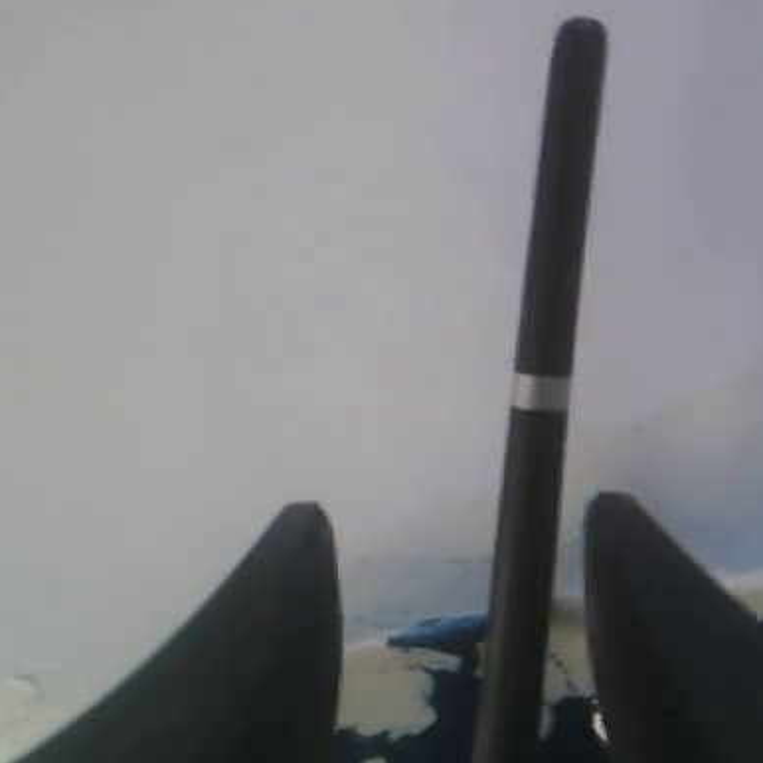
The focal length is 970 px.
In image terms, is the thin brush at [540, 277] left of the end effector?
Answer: no
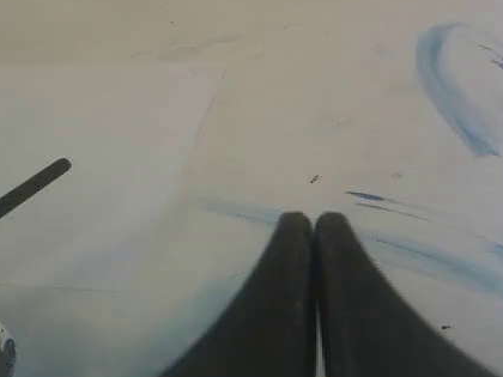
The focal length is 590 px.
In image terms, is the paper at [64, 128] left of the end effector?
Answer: yes
